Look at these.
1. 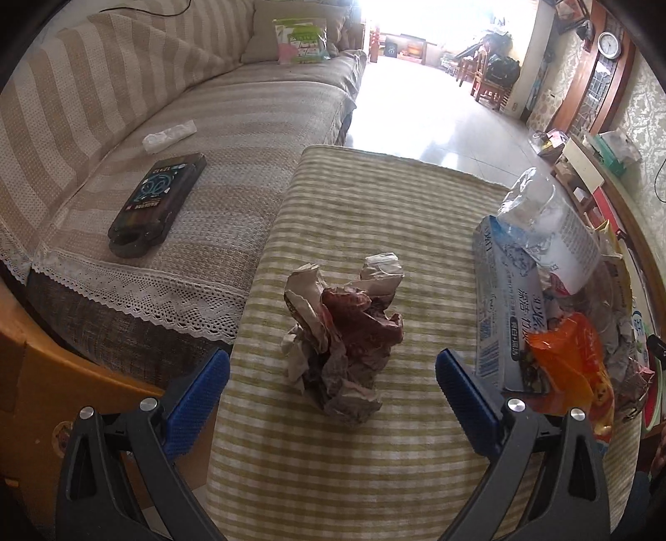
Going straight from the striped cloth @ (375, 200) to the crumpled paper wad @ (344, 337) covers 158 millimetres.
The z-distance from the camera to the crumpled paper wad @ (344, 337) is 123 millimetres.
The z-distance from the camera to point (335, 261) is 197 millimetres.
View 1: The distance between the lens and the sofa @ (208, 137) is 406 millimetres.
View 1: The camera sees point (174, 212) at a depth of 281 millimetres.
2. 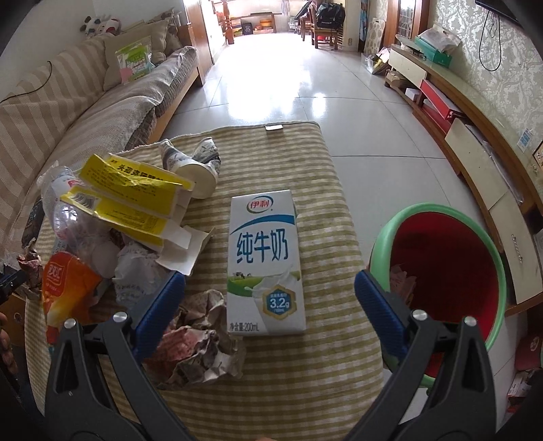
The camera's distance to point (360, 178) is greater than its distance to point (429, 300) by 501 millimetres.
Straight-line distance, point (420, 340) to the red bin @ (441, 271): 351 millimetres.
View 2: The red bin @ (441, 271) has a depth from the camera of 274 millimetres.
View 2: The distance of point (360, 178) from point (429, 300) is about 596 millimetres.
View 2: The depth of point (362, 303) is 96 millimetres.
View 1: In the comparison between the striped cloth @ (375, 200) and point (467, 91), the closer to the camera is the striped cloth @ (375, 200).
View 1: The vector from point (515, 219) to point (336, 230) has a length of 145 millimetres.
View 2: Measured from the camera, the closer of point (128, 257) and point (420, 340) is point (420, 340).
